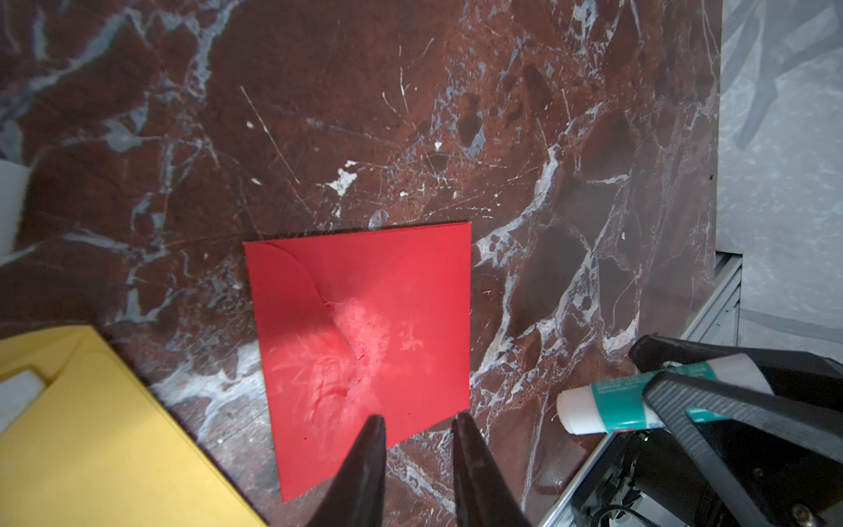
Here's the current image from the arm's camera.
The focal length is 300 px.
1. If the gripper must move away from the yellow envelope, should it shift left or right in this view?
right
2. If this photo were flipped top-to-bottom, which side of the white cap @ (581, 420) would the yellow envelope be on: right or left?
left
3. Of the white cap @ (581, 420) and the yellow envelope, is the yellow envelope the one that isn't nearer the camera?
no
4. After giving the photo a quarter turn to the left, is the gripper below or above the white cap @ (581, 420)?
below
